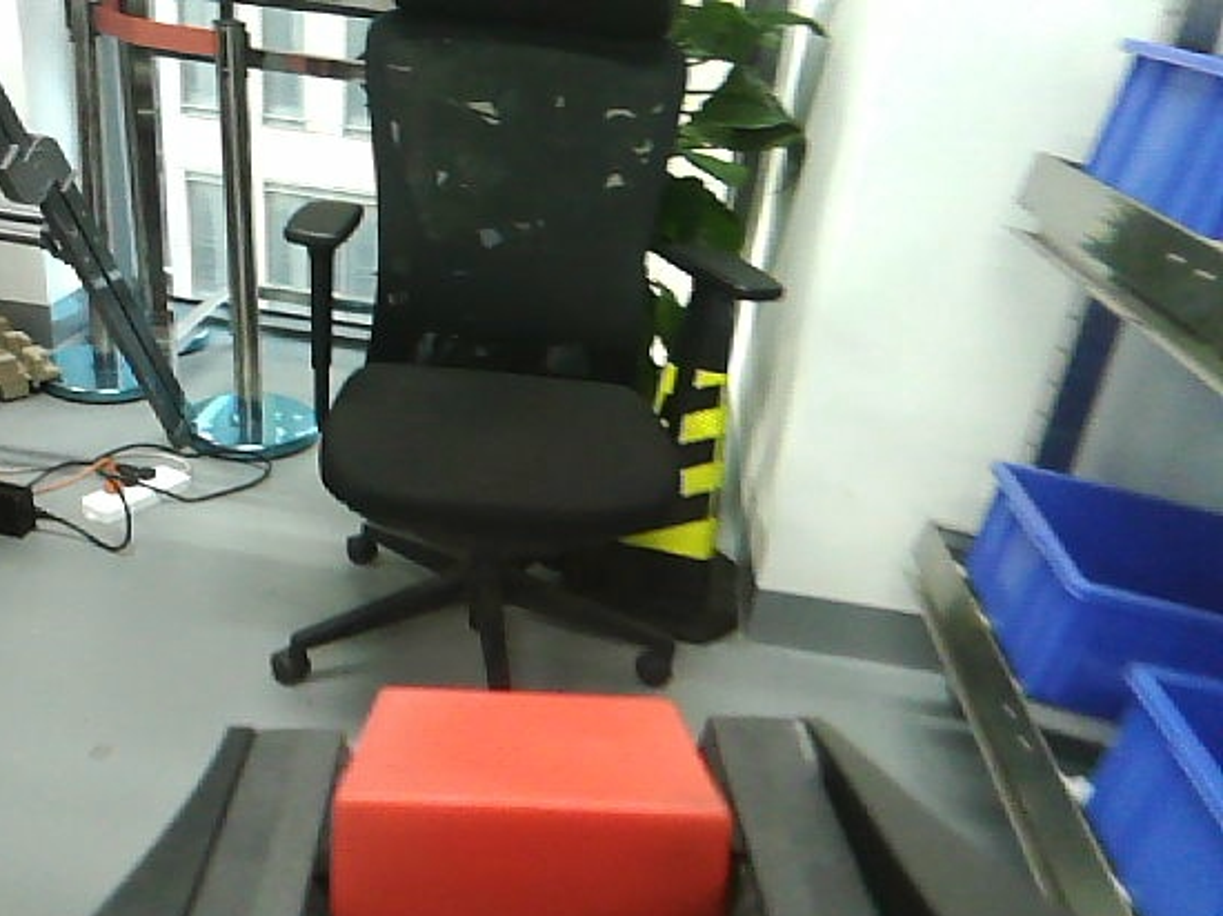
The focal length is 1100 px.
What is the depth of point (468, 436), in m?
1.518
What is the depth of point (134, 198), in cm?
226.6
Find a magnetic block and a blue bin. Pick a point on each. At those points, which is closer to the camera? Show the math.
Magnetic block: pixel (528, 879), depth ≈ 8.9 cm
Blue bin: pixel (1157, 801), depth ≈ 100.9 cm
Comparison: 8.9 < 100.9
Answer: magnetic block
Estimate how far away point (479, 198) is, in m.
1.687
